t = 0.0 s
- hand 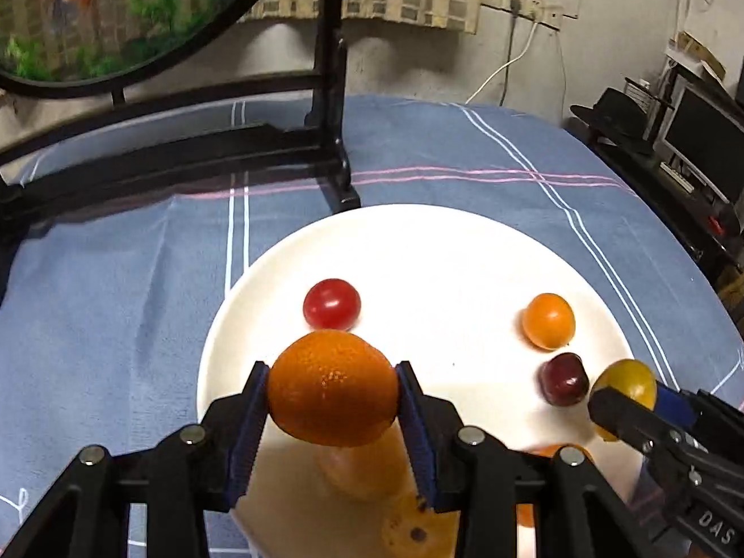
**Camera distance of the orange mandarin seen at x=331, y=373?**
0.099 m

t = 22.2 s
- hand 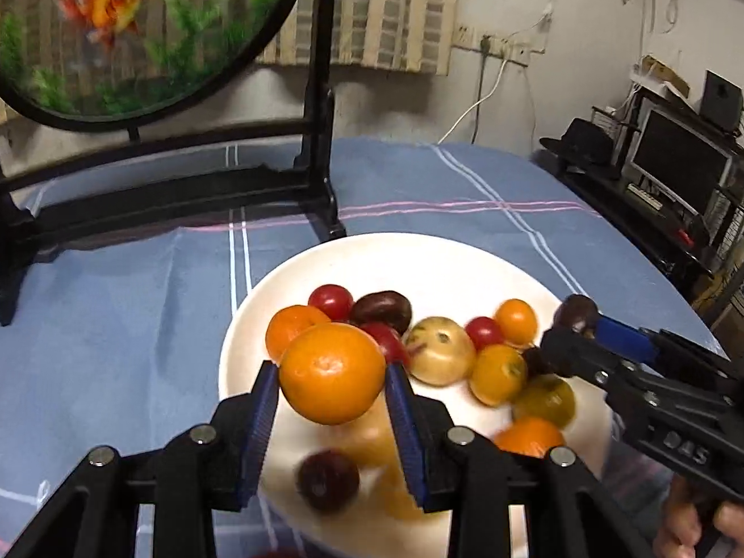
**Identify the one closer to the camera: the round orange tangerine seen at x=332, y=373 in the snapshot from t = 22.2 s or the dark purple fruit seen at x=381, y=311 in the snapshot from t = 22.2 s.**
The round orange tangerine

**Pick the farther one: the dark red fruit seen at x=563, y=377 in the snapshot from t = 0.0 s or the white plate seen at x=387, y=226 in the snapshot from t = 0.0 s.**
The white plate

